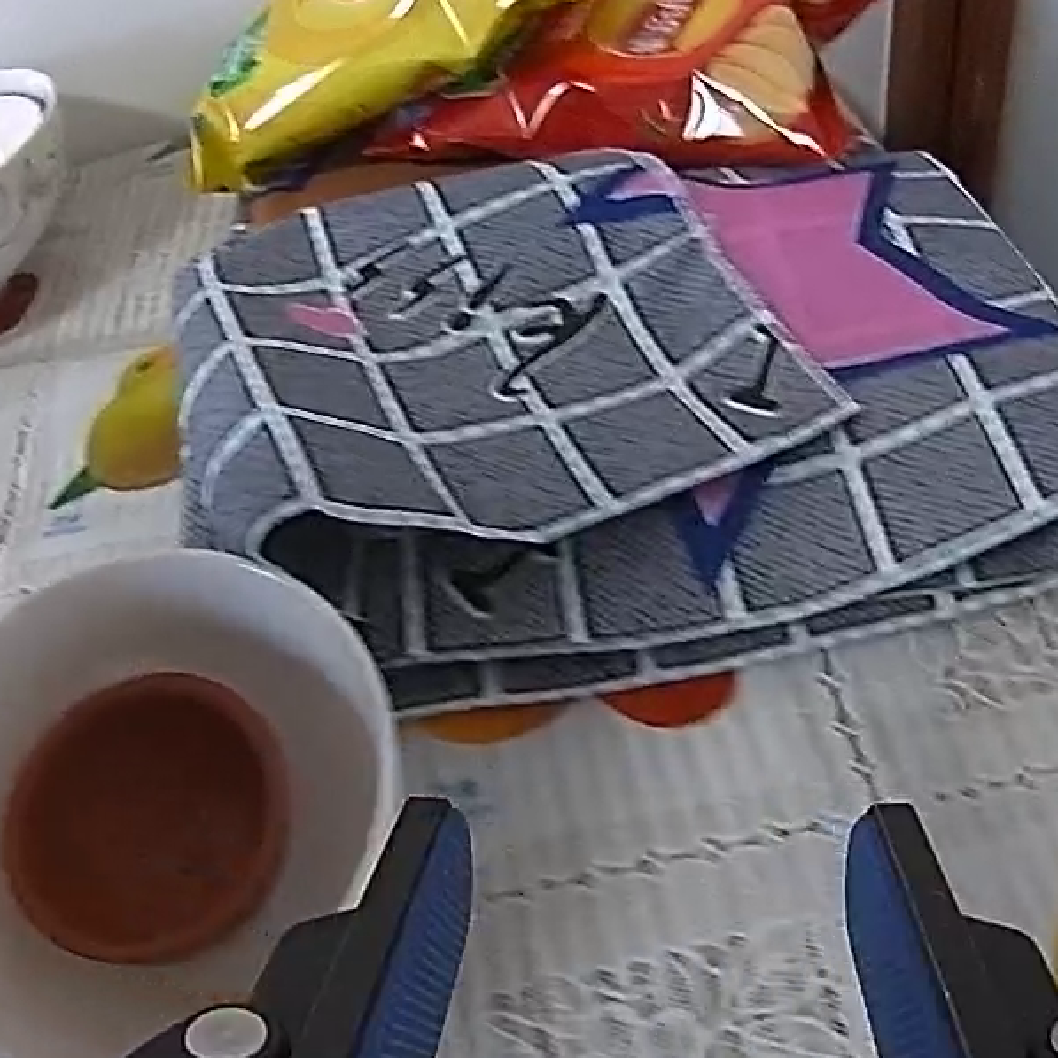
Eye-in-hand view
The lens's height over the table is 9.2in.
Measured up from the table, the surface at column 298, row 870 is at 1.3in.
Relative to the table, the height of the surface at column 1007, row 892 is 0.0in.
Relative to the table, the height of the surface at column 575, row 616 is 0.7in.
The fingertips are 4.4in off the table.
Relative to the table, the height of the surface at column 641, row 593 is 0.7in.
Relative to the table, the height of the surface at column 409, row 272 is 1.6in.
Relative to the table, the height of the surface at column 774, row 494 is 0.8in.
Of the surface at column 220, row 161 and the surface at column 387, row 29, the surface at column 387, row 29 is higher.
